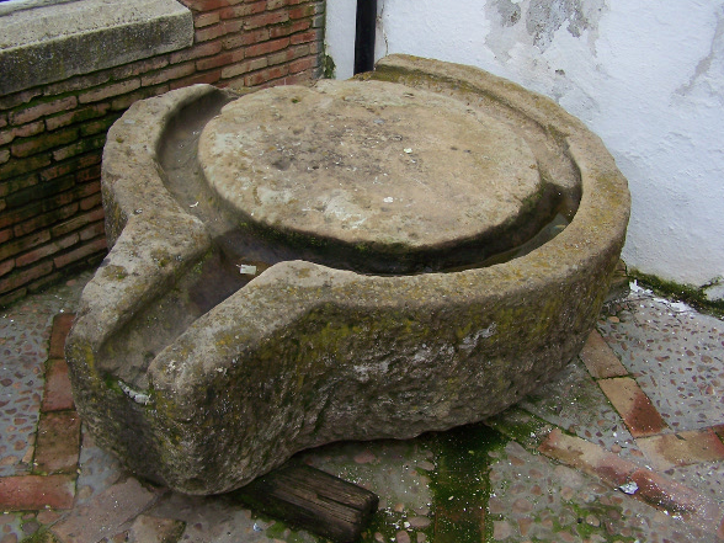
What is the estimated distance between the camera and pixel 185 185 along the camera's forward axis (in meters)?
2.60

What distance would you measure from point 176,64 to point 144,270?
1.64 meters

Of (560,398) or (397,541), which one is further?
(560,398)

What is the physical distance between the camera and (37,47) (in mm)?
2747

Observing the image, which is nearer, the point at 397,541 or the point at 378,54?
the point at 397,541

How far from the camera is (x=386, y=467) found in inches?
94.0

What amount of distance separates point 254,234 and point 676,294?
6.75ft

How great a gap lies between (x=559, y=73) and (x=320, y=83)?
1.10 meters

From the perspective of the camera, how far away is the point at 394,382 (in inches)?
83.5

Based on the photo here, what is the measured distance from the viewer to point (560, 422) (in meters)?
2.60

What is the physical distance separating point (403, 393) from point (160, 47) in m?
2.01

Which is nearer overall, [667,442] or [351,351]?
[351,351]

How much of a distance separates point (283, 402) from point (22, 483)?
37.7 inches

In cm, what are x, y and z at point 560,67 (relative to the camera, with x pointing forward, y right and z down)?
(324, 91, -94)

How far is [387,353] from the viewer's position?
80.1 inches

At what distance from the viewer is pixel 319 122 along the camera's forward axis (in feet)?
9.25

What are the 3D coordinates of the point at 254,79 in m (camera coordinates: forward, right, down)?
(3.82, -0.58, -1.04)

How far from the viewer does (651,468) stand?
8.02ft

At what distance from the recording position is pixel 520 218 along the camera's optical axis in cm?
247

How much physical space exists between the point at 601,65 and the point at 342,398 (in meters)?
1.95

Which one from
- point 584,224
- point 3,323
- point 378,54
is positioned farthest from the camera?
point 378,54

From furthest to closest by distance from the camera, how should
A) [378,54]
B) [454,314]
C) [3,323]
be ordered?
[378,54]
[3,323]
[454,314]

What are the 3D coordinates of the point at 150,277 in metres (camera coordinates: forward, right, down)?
(2.04, -0.61, 0.02)
